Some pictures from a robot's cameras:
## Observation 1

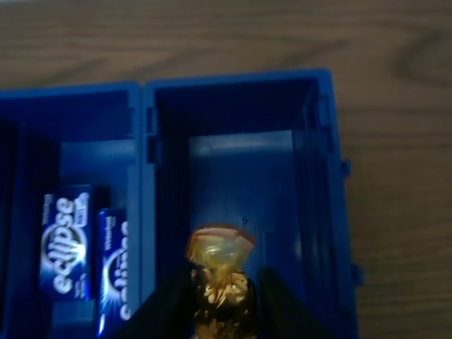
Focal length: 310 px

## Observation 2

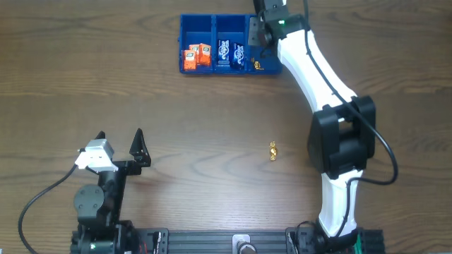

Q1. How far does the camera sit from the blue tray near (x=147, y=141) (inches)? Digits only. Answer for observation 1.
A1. 6.3

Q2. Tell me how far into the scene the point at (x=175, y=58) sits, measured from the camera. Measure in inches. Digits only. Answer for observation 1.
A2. 10.2

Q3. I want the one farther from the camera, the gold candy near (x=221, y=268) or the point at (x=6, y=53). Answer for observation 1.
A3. point at (x=6, y=53)

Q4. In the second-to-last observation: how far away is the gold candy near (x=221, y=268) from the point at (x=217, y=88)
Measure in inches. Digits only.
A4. 4.3

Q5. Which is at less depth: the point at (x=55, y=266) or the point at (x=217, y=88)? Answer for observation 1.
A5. point at (x=217, y=88)

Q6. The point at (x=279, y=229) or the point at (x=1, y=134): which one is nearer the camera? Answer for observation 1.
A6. point at (x=1, y=134)

